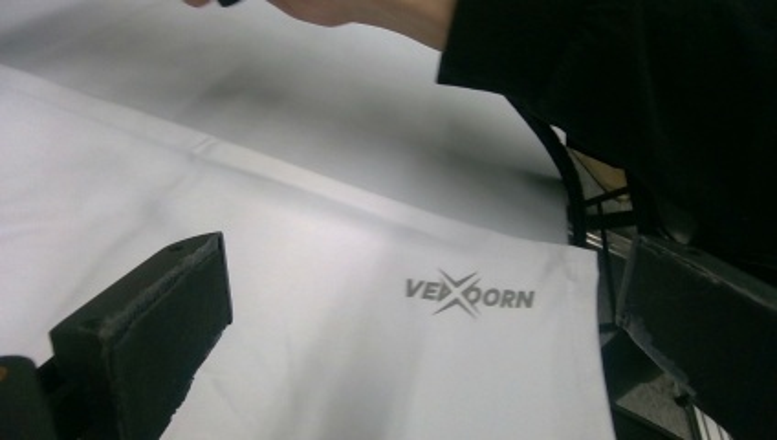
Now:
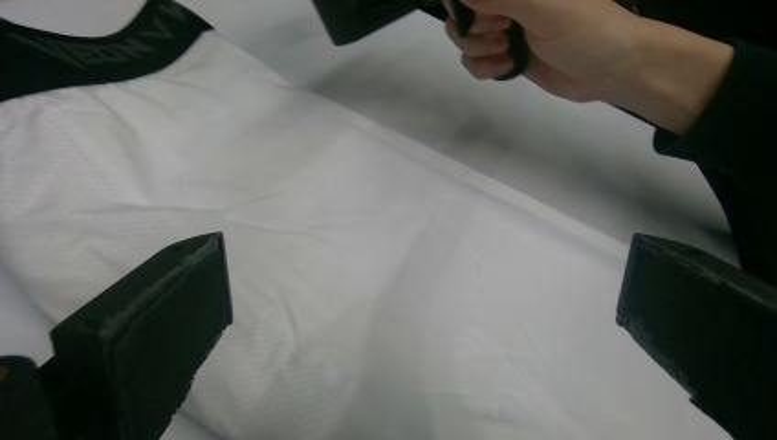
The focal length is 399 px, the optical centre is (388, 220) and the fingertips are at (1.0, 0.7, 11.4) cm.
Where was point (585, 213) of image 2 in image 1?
[376, 178]
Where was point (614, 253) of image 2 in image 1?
[408, 223]
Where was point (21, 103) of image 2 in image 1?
out of view
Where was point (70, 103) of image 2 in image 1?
out of view
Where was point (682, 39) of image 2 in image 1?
out of view
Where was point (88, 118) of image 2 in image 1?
out of view
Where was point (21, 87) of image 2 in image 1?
out of view
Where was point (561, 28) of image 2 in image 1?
out of view
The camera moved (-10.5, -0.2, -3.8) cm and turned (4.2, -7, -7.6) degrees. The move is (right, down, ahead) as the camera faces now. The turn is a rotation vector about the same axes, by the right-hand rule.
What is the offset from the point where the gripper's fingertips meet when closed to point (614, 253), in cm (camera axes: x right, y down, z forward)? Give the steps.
In image 1: (408, 223)
Lens distortion: small
Corrected for the turn = (408, 223) rotated by (-4.2, 7, 7.6) degrees = (455, 258)
Disparity in x = 455 − 614 = -159 px
Pixels from centre = 455 − 388 = 67 px
Depth = (focal length × move right − pixels from centre × move ahead) ÷ disparity = (399 × (-10.5) − 67 × (-3.8)) ÷ (-159) = (-4189.5 − (-254.6)) ÷ (-159) = -3934.9 ÷ (-159) = 24.7 cm
Right of the camera ≈ 14.1 cm
Down from the camera ≈ 2.1 cm
From the fingertips = (right, down, depth) − fingertips = (14.1, 2.1, 24.7) − (1.0, 0.7, 11.4) = (13.1, 1.4, 13.3) cm
Between the fingers? no
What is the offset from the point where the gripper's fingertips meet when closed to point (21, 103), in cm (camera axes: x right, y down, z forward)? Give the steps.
In image 1: out of view, so can't triangulate
Depth by eye ≈ 15.1 cm
Right of the camera = (x − centre x) × depth ÷ focal length = (21 − 388) × 15.1 ÷ 399 = -13.9 cm
Down from the camera = (y − centre y) × depth ÷ focal length = (103 − 220) × 15.1 ÷ 399 = -4.4 cm
From the fingertips = (right, down, depth) − fingertips = (-13.9, -4.4, 15.1) − (1.0, 0.7, 11.4) = (-14.9, -5.1, 3.7) cm
Between the fingers? no
